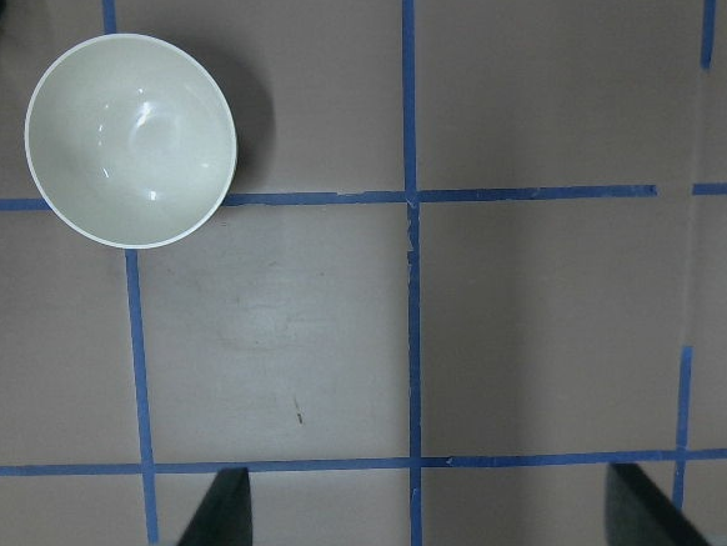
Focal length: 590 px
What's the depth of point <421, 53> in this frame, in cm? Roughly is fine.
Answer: 46 cm
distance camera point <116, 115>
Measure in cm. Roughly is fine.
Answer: 48 cm
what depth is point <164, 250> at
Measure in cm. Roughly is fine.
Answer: 51 cm
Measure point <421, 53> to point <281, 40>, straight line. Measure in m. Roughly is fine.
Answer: 0.11 m
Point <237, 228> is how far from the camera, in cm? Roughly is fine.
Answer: 50 cm
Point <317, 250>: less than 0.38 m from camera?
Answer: no
